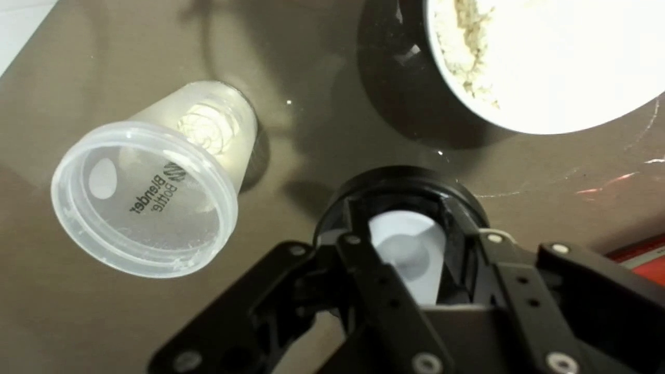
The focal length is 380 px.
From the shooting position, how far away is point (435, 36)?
0.220m

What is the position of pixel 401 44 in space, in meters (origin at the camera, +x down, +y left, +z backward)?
(-0.109, -0.051, -0.286)

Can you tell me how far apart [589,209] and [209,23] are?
37.1 cm

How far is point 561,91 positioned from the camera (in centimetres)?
24.5

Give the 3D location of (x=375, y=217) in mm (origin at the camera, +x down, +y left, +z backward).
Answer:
(13, -19, -171)

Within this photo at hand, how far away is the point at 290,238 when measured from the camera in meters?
0.382

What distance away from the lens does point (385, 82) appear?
0.301m

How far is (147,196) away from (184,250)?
57 millimetres

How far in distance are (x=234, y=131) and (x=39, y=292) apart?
346 millimetres

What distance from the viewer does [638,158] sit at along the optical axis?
0.331 metres

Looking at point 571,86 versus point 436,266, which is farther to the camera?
point 571,86

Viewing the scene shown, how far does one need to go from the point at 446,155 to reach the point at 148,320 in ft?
1.262

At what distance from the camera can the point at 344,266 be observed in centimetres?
11.2

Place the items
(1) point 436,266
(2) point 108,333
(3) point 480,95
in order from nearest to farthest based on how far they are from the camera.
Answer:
(1) point 436,266 → (3) point 480,95 → (2) point 108,333

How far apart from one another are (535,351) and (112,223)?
0.235 m

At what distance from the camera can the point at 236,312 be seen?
0.092m

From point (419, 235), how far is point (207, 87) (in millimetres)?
198

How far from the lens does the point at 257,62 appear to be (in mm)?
295

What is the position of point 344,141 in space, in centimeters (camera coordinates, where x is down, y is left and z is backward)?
(-4.1, -0.9, -32.8)

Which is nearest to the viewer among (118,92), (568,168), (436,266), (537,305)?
(537,305)

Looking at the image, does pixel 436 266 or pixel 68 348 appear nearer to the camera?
pixel 436 266

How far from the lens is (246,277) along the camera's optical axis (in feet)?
0.348

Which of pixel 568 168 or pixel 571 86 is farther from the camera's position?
pixel 568 168
